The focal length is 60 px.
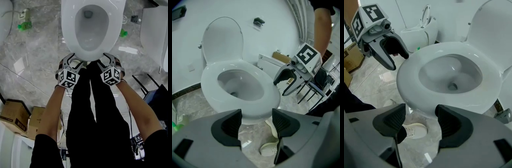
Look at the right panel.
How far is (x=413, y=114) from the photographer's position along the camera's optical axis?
1.560 feet

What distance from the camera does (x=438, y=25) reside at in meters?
0.791

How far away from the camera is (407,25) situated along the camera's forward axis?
3.164 ft

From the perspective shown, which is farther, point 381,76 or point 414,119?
point 381,76

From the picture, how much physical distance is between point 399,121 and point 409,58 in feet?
0.649

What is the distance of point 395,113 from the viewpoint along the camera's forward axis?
66 millimetres

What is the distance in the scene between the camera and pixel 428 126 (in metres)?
0.434

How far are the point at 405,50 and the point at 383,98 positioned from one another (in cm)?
61.0

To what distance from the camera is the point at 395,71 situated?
2.324ft

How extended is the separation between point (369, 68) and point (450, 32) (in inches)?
61.70

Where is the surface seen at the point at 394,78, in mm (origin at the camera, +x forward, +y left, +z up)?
(651, 416, 64)

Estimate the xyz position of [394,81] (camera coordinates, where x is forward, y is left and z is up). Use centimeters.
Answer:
(63.4, 41.4, 2.9)

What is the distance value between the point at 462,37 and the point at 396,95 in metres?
1.123

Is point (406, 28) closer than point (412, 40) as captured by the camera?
No

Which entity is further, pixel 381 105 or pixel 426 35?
pixel 426 35

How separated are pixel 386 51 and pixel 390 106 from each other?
141mm

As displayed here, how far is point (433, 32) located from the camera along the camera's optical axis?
0.701 m

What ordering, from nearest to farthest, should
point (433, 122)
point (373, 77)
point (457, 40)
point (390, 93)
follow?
1. point (433, 122)
2. point (390, 93)
3. point (373, 77)
4. point (457, 40)

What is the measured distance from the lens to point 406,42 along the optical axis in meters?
0.743

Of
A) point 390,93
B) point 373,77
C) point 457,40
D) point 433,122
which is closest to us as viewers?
point 433,122

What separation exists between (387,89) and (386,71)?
12.33 inches

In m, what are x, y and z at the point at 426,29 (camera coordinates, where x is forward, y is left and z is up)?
(0.615, -0.003, 0.777)

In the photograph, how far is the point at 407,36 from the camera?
653 mm
